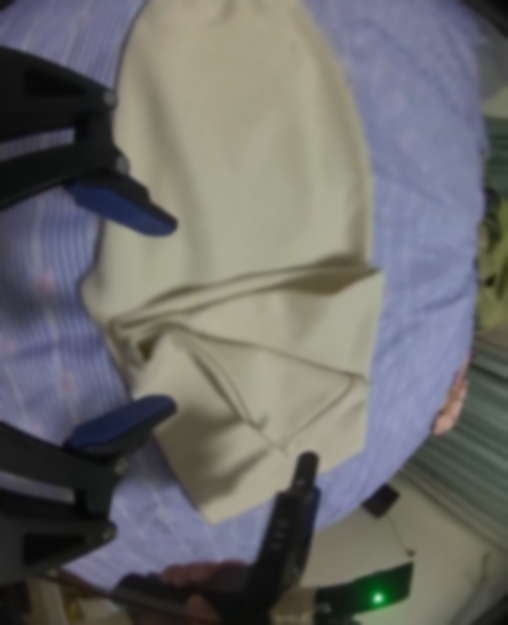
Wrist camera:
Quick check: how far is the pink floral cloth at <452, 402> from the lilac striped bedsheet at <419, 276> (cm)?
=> 101.6
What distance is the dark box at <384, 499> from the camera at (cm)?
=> 168.0
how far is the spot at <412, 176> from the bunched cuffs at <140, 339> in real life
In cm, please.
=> 38.8
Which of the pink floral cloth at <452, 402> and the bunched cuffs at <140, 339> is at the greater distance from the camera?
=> pink floral cloth
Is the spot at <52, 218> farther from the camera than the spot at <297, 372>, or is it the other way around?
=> spot at <297, 372>
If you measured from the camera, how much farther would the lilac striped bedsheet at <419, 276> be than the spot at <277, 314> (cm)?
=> 11.8
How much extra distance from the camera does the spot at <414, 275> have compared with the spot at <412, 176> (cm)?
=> 5.7
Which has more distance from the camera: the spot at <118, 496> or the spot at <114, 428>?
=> spot at <118, 496>
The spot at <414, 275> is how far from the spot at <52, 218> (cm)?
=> 43.4
